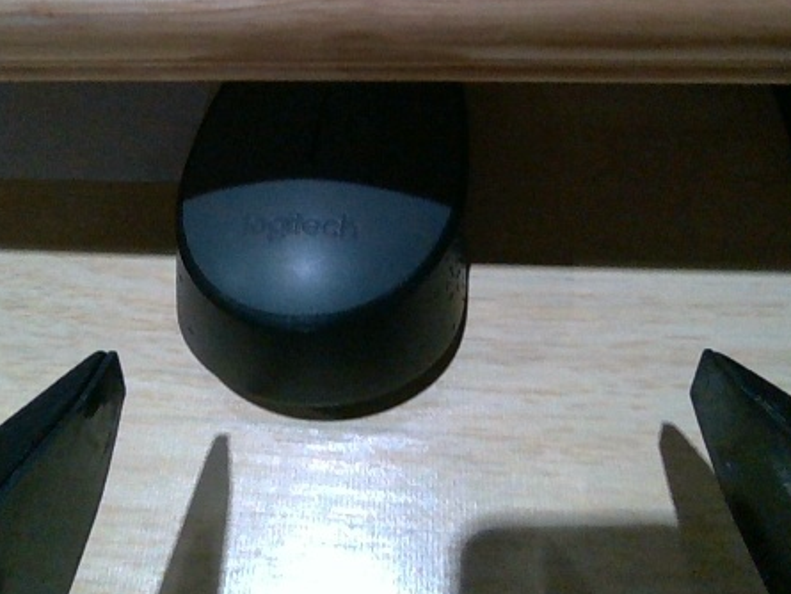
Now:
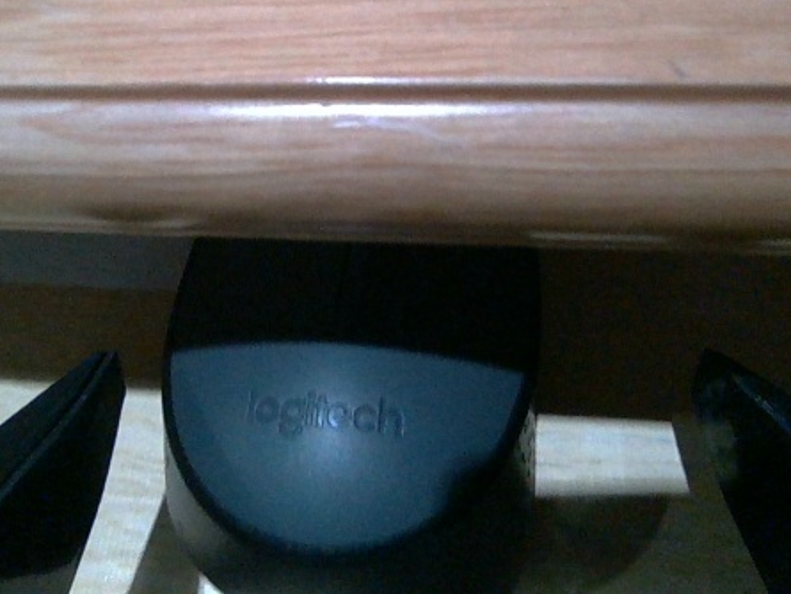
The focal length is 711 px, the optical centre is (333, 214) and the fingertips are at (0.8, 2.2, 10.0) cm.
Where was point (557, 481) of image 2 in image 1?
[484, 308]
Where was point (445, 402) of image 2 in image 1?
[391, 219]
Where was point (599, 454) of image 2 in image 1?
[519, 290]
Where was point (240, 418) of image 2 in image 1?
[238, 232]
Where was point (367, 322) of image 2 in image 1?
[335, 164]
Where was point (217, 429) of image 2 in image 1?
[220, 241]
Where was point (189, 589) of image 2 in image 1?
[194, 393]
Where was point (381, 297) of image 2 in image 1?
[346, 148]
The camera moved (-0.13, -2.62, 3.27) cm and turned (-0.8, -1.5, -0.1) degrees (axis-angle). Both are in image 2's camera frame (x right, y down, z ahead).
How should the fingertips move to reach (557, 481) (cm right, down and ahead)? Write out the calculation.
Same point in image 1: (484, 308)
Lens distortion: small
Without the rotation = (484, 308) rotated by (0.8, 1.5, 0.1) degrees = (503, 299)
Shift in y = 299 − 481 = -182 px
Pixels from centre = 299 − 214 = 85 px
Depth = (focal length × move down − pixels from centre × move ahead) / shift = (711 × (-2.62) − 85 × 3.27) / (-182) = (-1862.82 − 277.95) / (-182) = -2140.77 / (-182) = 11.8 cm
Right of the camera = (x − centre x) × depth / focal length = (557 − 333) × 11.8 / 711 = 3.7 cm
Down from the camera = (y − centre y) × depth / focal length = (481 − 214) × 11.8 / 711 = 4.4 cm
Offset = (right, down, depth) − fingertips = (3.7, 4.4, 11.8) − (0.8, 2.2, 10.0) = (2.9, 2.2, 1.8) cm
Between the fingers? no
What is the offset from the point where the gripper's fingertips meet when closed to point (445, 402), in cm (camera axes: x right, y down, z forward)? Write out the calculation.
Same point in image 1: (391, 219)
Lens distortion: small
Without the rotation = (391, 219) rotated by (0.8, 1.5, 0.1) degrees = (410, 209)
Shift in y = 209 − 402 = -193 px
Pixels from centre = 209 − 214 = -5 px
Depth = (focal length × move down − pixels from centre × move ahead) / shift = (711 × (-2.62) − (-5) × 3.27) / (-193) = (-1862.82 − (-16.35)) / (-193) = -1846.47 / (-193) = 9.6 cm
Right of the camera = (x − centre x) × depth / focal length = (445 − 333) × 9.6 / 711 = 1.5 cm
Down from the camera = (y − centre y) × depth / focal length = (402 − 214) × 9.6 / 711 = 2.5 cm
Offset = (right, down, depth) − fingertips = (1.5, 2.5, 9.6) − (0.8, 2.2, 10.0) = (0.7, 0.3, -0.4) cm
Between the fingers? yes
